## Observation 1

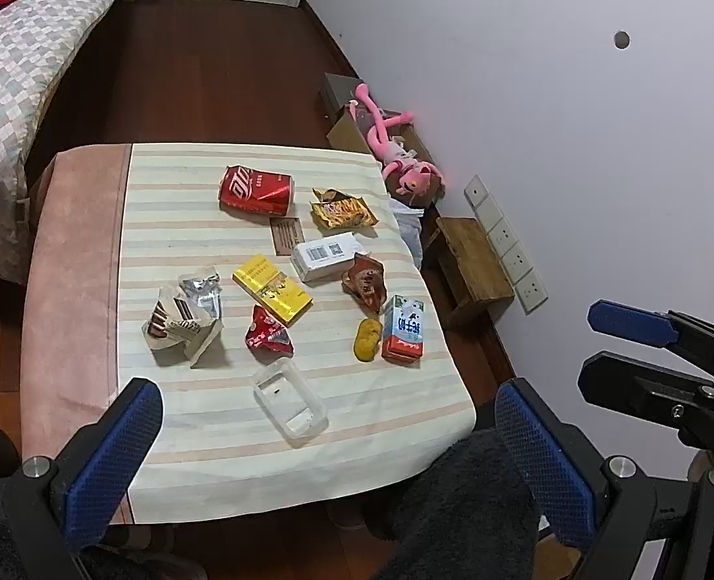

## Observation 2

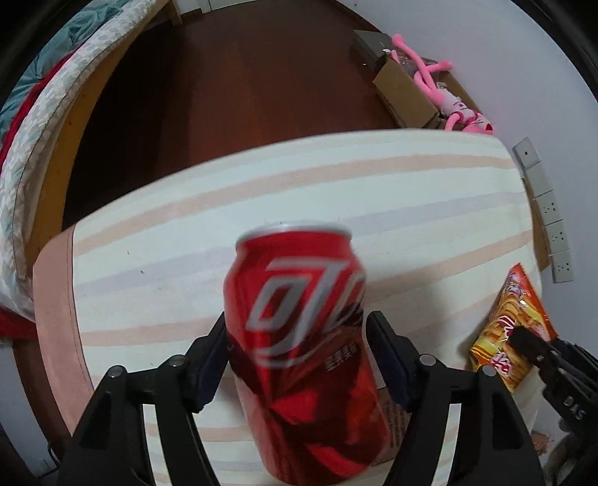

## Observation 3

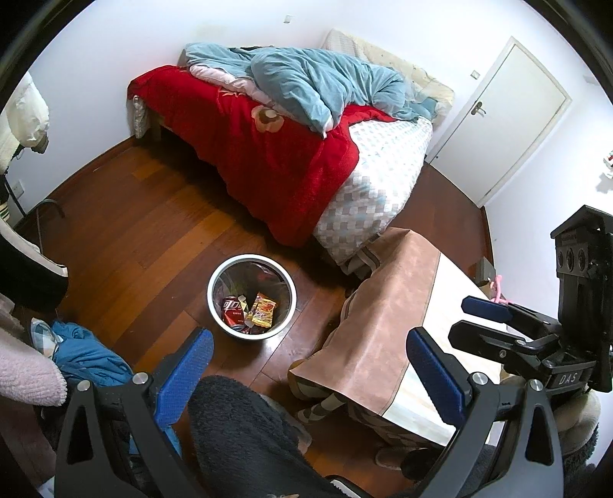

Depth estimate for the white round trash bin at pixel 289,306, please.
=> 67.0 cm
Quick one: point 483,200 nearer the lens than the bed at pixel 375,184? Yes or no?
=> no
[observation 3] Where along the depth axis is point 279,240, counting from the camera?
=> 100.9 cm
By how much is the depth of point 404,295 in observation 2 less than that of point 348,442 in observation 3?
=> 55.8 cm
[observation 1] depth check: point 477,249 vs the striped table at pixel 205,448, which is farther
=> point 477,249
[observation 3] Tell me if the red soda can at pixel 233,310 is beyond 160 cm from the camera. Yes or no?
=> no
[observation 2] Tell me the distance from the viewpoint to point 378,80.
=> 60.1 cm
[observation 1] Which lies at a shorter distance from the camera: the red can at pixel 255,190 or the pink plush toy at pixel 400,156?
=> the red can
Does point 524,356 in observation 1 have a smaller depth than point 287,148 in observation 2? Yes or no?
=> no
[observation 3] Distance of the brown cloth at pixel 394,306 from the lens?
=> 56.1 cm
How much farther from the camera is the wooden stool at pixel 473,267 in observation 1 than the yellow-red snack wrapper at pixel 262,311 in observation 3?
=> 36.0 cm
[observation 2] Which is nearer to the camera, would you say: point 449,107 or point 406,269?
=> point 406,269
